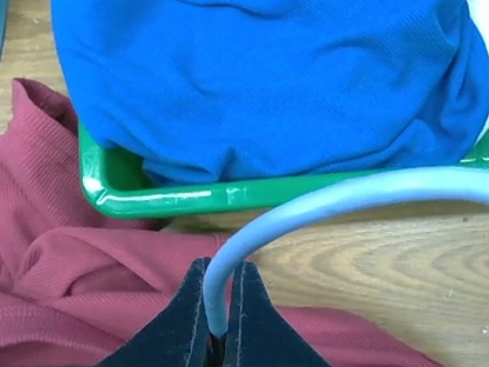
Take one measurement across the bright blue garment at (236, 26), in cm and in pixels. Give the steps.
Physical size ≈ 19.5 cm
Endpoints: (54, 26), (474, 26)
Size in pixels = 474 - 54 = 420 px
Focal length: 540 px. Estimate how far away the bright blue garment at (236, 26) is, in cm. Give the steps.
Depth = focal length × physical size / size in pixels = 540 × 19.5 / 420 = 25.1 cm
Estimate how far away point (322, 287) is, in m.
0.279
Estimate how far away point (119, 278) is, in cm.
25.2
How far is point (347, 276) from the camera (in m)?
0.279
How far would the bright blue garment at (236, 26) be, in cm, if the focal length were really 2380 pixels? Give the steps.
Depth = focal length × physical size / size in pixels = 2380 × 19.5 / 420 = 110.5 cm
